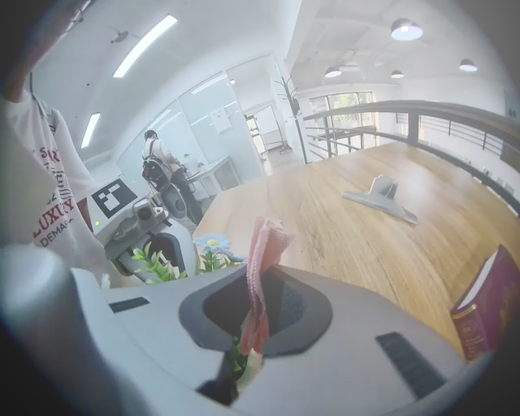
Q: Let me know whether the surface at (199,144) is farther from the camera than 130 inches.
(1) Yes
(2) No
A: 2
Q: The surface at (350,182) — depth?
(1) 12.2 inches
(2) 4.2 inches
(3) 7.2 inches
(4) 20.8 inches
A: 1
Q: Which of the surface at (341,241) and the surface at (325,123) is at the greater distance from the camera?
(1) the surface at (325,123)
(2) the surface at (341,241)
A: 1
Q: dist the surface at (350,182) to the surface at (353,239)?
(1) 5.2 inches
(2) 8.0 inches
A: 2
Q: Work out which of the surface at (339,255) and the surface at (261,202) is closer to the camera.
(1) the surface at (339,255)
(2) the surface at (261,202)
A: 1
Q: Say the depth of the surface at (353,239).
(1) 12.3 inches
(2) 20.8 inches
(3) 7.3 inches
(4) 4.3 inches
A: 3
